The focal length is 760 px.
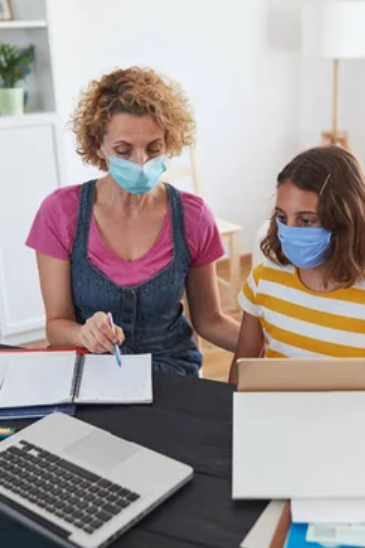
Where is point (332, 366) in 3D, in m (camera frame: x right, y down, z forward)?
(0.23, 0.14, 1.15)

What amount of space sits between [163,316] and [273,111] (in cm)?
268

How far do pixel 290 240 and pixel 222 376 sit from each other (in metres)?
1.68

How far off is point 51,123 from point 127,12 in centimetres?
79

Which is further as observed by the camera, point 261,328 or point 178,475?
point 261,328

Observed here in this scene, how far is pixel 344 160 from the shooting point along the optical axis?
4.39ft

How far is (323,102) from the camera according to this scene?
13.9 ft

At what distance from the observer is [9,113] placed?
10.2 feet

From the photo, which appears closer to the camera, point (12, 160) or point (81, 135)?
point (81, 135)

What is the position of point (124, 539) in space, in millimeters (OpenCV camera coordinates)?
(-72, 330, 939)

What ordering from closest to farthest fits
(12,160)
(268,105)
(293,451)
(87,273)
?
(293,451), (87,273), (12,160), (268,105)

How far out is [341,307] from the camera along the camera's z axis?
1.39 m

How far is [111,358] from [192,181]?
99.0 inches

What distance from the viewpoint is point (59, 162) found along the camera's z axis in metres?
3.17

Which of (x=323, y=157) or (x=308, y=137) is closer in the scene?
(x=323, y=157)

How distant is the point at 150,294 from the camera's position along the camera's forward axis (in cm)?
162

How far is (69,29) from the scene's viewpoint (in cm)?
344

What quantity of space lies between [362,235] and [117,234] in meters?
0.56

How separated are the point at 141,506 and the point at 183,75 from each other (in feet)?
10.2

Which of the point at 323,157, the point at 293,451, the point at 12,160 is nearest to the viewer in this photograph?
the point at 293,451

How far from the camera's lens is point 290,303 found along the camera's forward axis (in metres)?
1.45

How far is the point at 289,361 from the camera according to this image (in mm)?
1154

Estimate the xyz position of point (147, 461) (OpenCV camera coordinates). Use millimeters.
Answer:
(-50, 265, 1070)
